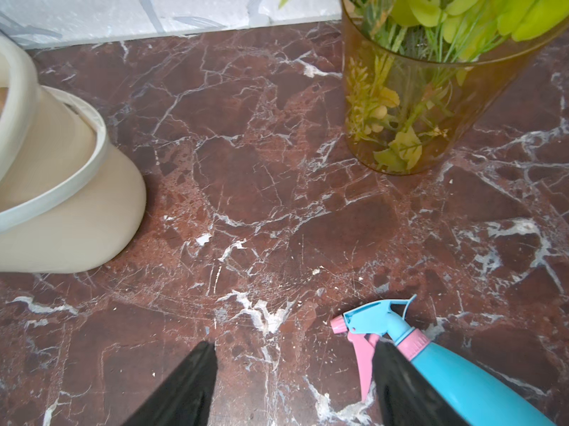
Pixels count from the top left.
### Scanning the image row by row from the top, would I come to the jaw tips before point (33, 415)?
yes

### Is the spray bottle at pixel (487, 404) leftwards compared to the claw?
no

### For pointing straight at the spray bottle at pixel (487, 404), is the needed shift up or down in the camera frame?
down

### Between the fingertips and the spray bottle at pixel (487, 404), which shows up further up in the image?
the fingertips

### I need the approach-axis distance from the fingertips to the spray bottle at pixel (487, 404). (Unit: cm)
around 4.3 cm

